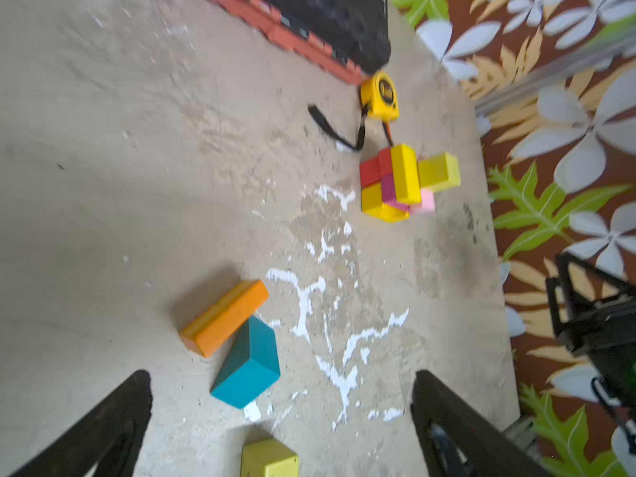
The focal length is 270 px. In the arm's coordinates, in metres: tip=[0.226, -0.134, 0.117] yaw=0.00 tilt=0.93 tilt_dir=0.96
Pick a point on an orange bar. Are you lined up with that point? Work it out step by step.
Orange bar: pixel (225, 316)
Spot straight below the gripper: (180, 353)
Error right in the image ~ 0.016 m
Error up in the image ~ 0.022 m
Image right, in the arm's axes = (cos(yaw), sin(yaw)) = (cos(0.00), sin(0.00)) = (1.000, 0.000)
Image up, in the arm's axes = (-sin(yaw), cos(yaw)) = (0.000, 1.000)
Move = error right * image right + error up * image up = 0.016 * (1.000, 0.000) + 0.022 * (0.000, 1.000) = (0.016, 0.022) m
Goal = tip + move = (0.226, -0.134) + (0.016, 0.022) = (0.242, -0.112) m
Length of the move = sqrt(0.016**2 + 0.022**2) = 0.027 m
Lined up (within 0.02 m)? 0.027 >= 0.02, so no
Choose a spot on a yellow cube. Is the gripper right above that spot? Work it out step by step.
Yellow cube: pixel (269, 458)
Spot straight below the gripper: (180, 353)
Error right in the image ~ 0.058 m
Error up in the image ~ -0.065 m
Image right, in the arm's axes = (cos(yaw), sin(yaw)) = (cos(0.00), sin(0.00)) = (1.000, 0.000)
Image up, in the arm's axes = (-sin(yaw), cos(yaw)) = (0.000, 1.000)
Move = error right * image right + error up * image up = 0.058 * (1.000, 0.000) + (-0.065) * (0.000, 1.000) = (0.058, -0.065) m
Goal = tip + move = (0.226, -0.134) + (0.058, -0.065) = (0.284, -0.199) m
Length of the move = sqrt(0.058**2 + (-0.065)**2) = 0.087 m
Lined up (within 0.02 m)? 0.087 >= 0.02, so no
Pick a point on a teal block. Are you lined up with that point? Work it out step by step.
Teal block: pixel (249, 367)
Spot straight below the gripper: (180, 353)
Error right in the image ~ 0.038 m
Error up in the image ~ -0.009 m
Image right, in the arm's axes = (cos(yaw), sin(yaw)) = (cos(0.00), sin(0.00)) = (1.000, 0.000)
Image up, in the arm's axes = (-sin(yaw), cos(yaw)) = (0.000, 1.000)
Move = error right * image right + error up * image up = 0.038 * (1.000, 0.000) + (-0.009) * (0.000, 1.000) = (0.038, -0.009) m
Goal = tip + move = (0.226, -0.134) + (0.038, -0.009) = (0.264, -0.143) m
Length of the move = sqrt(0.038**2 + (-0.009)**2) = 0.039 m
Lined up (within 0.02 m)? 0.039 >= 0.02, so no
